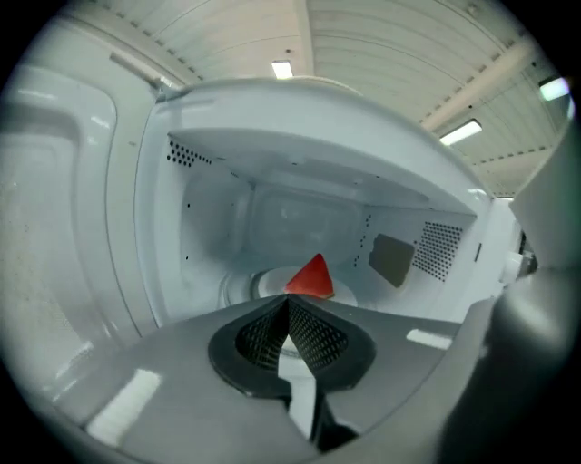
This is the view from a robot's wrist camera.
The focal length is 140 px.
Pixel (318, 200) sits 0.29 meters from the camera.
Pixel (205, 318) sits 0.06 meters from the camera.
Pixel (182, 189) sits 0.09 meters from the camera.
